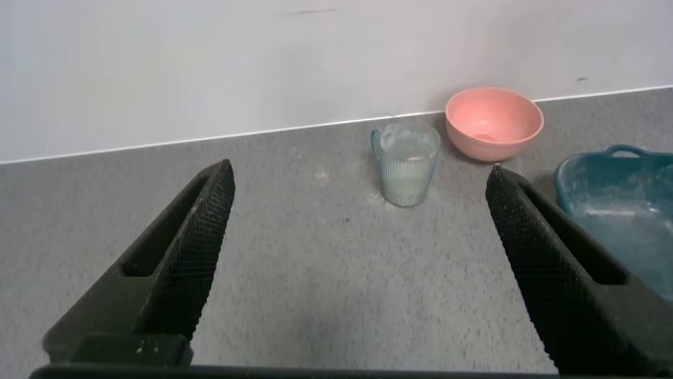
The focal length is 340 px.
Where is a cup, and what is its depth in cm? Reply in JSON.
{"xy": [406, 163], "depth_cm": 45.2}
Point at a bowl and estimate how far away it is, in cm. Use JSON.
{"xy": [493, 122], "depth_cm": 58.6}
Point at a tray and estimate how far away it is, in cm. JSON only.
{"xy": [620, 200], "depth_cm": 47.5}
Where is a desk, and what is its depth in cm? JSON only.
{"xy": [317, 242], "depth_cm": 49.8}
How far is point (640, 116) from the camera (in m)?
0.606
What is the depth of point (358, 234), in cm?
50.0
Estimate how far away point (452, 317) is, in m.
0.408
